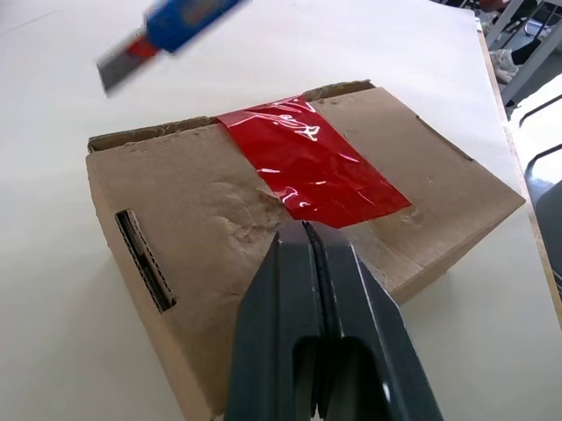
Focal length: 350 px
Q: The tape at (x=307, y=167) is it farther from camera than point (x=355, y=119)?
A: no
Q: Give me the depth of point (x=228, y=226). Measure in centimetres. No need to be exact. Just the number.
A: 11
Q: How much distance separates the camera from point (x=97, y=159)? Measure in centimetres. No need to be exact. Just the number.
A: 12
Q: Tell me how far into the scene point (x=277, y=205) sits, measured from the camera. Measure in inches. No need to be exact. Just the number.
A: 5
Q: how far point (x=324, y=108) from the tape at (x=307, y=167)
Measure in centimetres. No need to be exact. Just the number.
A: 5
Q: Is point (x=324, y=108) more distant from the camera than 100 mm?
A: yes
